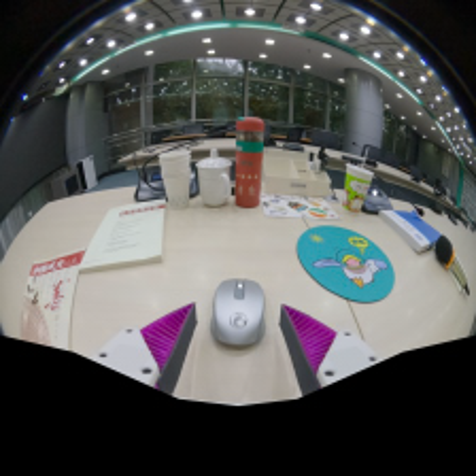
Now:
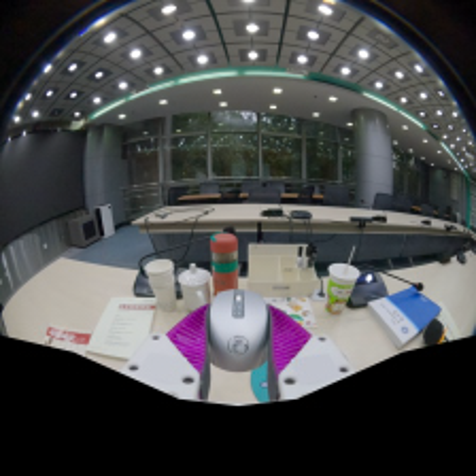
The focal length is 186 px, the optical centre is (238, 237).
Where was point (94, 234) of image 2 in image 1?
[77, 189]
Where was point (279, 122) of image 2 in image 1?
[265, 72]
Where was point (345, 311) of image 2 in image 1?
[361, 214]
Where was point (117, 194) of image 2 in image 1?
[99, 146]
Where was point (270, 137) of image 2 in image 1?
[257, 83]
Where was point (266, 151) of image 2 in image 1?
[251, 98]
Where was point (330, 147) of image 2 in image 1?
[318, 99]
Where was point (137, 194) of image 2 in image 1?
[117, 143]
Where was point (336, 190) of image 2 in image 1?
[324, 137]
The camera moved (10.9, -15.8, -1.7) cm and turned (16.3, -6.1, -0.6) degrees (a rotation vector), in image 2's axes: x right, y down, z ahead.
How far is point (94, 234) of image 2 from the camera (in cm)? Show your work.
Match in image 1: (77, 189)
Lens distortion: too large to triangulate
Estimated depth ≈ 329.1 cm
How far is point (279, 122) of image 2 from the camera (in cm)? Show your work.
Match in image 1: (265, 72)
Lens distortion: too large to triangulate
Estimated depth ≈ 437.6 cm
